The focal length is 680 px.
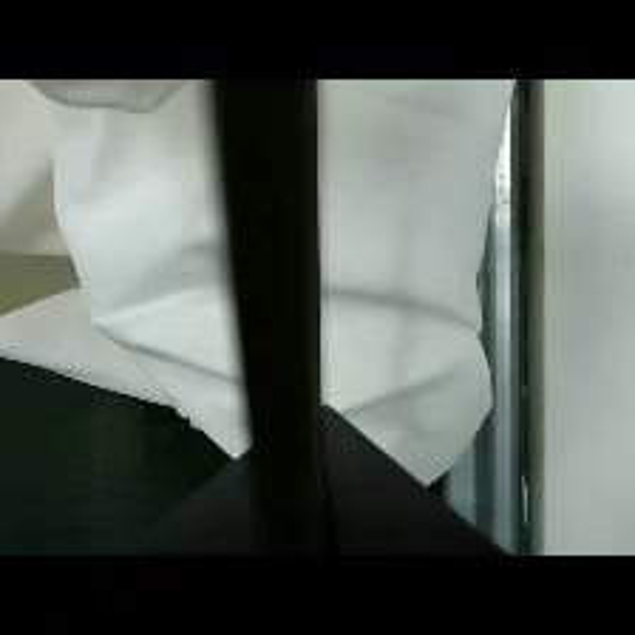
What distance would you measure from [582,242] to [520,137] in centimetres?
5.5

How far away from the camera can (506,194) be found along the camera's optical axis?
304 mm

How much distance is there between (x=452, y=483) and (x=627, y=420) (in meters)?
0.09

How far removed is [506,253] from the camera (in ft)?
0.99

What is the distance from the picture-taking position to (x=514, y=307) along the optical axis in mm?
303

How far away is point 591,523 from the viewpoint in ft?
0.99

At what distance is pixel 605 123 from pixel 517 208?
59mm

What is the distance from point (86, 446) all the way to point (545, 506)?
0.648 ft

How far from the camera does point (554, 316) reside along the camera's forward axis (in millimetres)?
305

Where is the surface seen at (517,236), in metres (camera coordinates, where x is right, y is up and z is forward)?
(0.099, 0.041, 0.304)

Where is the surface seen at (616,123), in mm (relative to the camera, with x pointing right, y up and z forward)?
(147, 94, 311)

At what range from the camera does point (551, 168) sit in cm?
30.7

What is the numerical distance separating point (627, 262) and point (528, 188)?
57 millimetres

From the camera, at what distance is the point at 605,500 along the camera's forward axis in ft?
1.00

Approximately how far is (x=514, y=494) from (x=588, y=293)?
9.6cm

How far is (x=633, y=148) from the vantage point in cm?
31.2

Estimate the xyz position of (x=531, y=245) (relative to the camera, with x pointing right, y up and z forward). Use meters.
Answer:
(0.105, 0.037, 0.305)

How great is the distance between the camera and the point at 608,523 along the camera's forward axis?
304 mm
